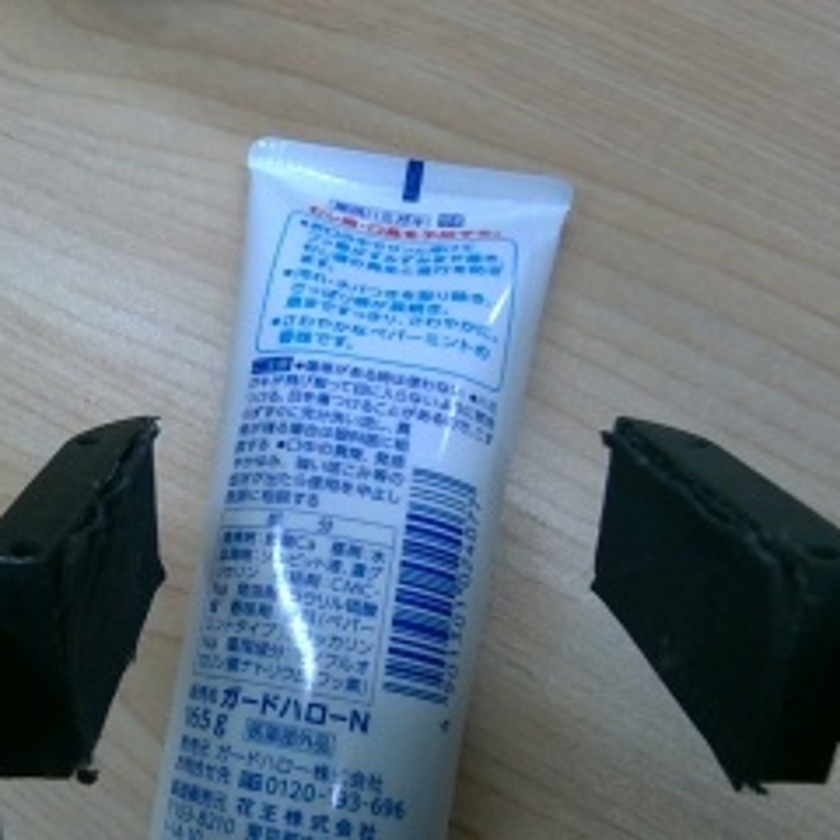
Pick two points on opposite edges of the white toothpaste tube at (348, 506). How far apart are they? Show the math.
True size ≈ 4.2 cm
Edges: (214, 487), (491, 527)
Size in the image = √((491 − 214)² + (527 − 487)²) = 280 px
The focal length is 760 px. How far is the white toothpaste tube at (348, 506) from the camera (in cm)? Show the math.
Depth = focal length × true size ÷ size in the image = 760 × 4.2 ÷ 280 = 11.4 cm
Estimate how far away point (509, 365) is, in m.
0.12
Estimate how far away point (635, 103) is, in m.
0.15
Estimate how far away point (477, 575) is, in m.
0.11
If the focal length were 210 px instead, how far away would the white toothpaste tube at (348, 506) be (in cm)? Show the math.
Depth = focal length × true size ÷ size in the image = 210 × 4.2 ÷ 280 = 3.1 cm
